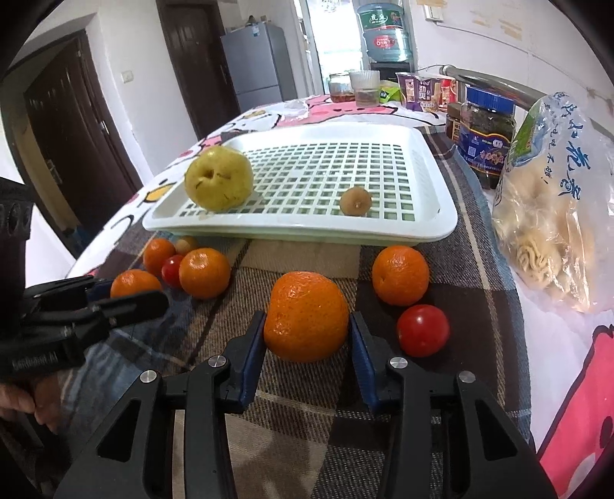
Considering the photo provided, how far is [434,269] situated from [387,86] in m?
0.629

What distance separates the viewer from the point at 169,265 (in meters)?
0.177

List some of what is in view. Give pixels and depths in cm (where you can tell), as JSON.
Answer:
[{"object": "tomato", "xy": [422, 330], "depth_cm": 10.8}, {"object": "larger orange", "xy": [307, 317], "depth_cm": 9.4}, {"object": "yellow pear", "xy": [219, 179], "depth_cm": 20.0}, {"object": "white slotted tray", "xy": [307, 234]}, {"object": "tangerine", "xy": [401, 275], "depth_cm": 12.8}, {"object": "small brown fruit", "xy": [356, 200], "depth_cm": 18.1}]

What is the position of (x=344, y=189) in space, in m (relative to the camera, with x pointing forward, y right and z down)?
(0.230, 0.040, -0.067)

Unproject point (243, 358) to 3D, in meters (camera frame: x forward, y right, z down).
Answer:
(0.080, -0.023, 0.038)

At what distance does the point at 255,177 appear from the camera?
0.288 m

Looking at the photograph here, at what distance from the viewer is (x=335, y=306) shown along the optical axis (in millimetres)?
100

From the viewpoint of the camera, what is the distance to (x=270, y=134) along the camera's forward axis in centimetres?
35.9

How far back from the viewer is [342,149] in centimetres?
30.4

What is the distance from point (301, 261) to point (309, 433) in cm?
12.5

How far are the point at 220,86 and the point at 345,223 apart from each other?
2.554 meters

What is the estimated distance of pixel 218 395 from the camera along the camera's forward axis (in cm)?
6.4

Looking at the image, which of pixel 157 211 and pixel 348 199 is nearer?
pixel 348 199

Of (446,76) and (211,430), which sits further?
(446,76)

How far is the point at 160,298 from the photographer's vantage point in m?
0.122

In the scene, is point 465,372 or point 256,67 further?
point 256,67

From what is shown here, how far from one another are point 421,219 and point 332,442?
6.95 inches

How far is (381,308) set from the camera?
0.146 meters
